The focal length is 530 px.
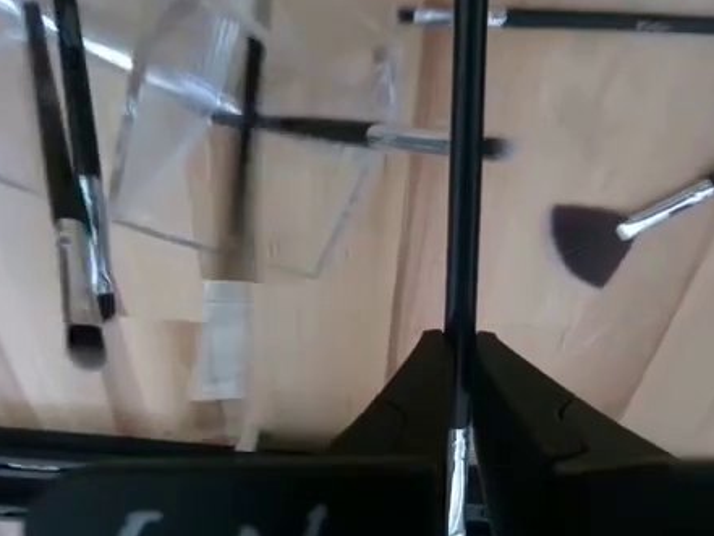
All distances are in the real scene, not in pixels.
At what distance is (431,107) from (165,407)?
23.3 cm

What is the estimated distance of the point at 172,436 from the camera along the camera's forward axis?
33.5 centimetres

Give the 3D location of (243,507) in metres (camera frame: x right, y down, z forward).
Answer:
(-0.008, 0.016, 0.037)

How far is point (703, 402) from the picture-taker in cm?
27.3

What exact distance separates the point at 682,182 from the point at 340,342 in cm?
17.5

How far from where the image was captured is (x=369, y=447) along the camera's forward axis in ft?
0.201

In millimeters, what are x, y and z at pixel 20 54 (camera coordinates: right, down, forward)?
(-123, -79, 207)

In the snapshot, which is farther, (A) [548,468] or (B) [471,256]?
(B) [471,256]

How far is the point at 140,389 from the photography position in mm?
312

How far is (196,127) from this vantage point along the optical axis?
0.705 feet

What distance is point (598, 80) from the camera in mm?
184

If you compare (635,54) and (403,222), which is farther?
(403,222)

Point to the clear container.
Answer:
(216, 135)

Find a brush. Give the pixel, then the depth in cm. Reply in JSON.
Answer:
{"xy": [462, 151], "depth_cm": 9.2}

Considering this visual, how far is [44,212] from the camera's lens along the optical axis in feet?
0.813

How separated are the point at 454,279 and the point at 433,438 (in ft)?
0.135

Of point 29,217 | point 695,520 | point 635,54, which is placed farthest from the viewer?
point 29,217

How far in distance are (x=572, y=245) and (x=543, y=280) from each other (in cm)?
2.3

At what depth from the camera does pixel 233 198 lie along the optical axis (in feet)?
0.761
